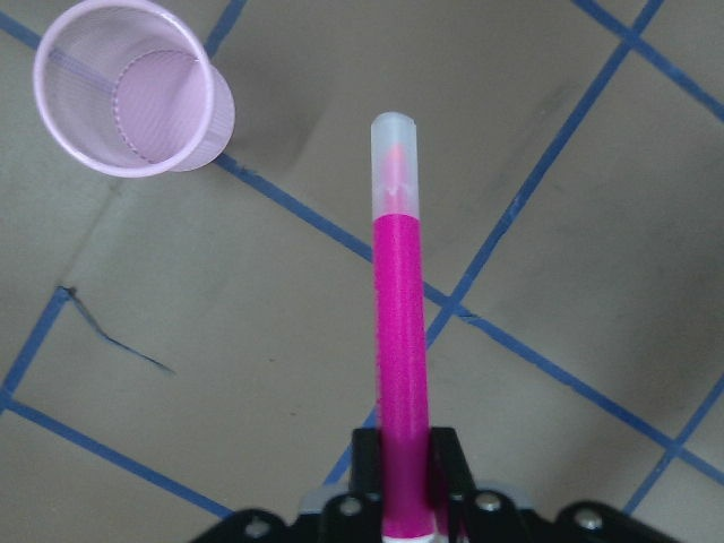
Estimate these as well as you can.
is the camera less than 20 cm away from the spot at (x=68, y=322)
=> Nope
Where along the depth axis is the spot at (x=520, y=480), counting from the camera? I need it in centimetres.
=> 44.0 cm
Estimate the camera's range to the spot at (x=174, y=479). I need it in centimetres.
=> 41.1 cm
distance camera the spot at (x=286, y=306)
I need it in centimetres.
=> 39.5 cm
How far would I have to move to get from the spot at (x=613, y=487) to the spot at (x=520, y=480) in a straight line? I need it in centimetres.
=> 8.4 cm
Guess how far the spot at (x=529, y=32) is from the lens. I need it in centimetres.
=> 37.8 cm
